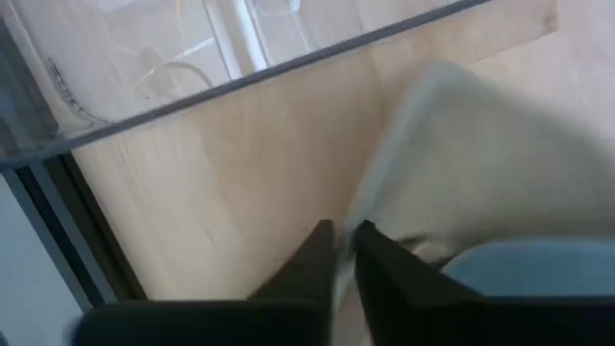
Say the depth of point (196, 47).
(1) 147 mm
(2) 247 mm
(3) 88 mm
(4) 52 mm
1
What's the depth to point (135, 276)?
(1) 76 mm
(2) 16 mm
(3) 35 mm
(4) 164 mm
4
Tell me the distance from the camera to point (26, 304).
(1) 72 mm
(2) 148 mm
2
Measure the straight-line distance from point (366, 131) to point (135, 276).
(1) 1176 mm
(2) 144 mm
(3) 584 mm
(4) 290 mm
2
If I'm looking through this camera, how far away is point (366, 131)?
(1) 162 mm
(2) 100 mm
(3) 260 mm
1
Tell me the distance from the viewpoint to point (410, 154).
(1) 157 mm
(2) 58 mm
(3) 95 mm
1
What is the depth value of point (14, 216)?
(1) 82 mm
(2) 145 mm
2
